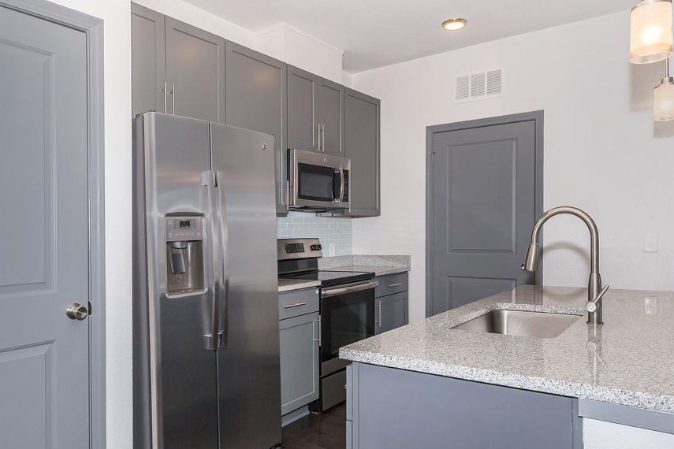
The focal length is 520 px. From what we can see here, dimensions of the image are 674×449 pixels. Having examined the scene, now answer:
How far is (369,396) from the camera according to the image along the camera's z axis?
4.74ft

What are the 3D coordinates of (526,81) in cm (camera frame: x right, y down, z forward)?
(143, -107, 402)

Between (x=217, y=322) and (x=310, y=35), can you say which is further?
(x=310, y=35)

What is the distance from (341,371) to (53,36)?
2687 millimetres

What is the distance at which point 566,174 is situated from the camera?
384cm

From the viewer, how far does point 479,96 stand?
4234 millimetres

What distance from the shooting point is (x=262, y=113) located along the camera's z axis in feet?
11.4

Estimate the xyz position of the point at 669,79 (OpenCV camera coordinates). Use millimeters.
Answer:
(1425, -619, 2302)

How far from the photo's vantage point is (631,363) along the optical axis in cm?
130

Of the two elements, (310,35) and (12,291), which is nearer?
(12,291)

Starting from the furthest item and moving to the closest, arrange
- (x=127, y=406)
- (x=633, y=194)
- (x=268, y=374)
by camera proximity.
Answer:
(x=633, y=194), (x=268, y=374), (x=127, y=406)

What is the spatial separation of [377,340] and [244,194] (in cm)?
141

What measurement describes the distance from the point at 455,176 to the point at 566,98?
0.98 m

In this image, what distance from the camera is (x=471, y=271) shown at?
422 cm

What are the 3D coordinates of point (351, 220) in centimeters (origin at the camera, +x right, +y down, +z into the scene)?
(14, -3, 486)

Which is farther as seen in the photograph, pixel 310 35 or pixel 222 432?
pixel 310 35

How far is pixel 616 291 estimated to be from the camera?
2.93m

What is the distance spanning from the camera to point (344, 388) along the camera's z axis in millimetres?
3821

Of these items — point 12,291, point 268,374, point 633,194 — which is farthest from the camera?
point 633,194

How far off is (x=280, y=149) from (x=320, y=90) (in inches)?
27.5

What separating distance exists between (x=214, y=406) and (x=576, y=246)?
2760 mm

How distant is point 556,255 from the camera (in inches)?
152

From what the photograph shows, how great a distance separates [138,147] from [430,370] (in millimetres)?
1663
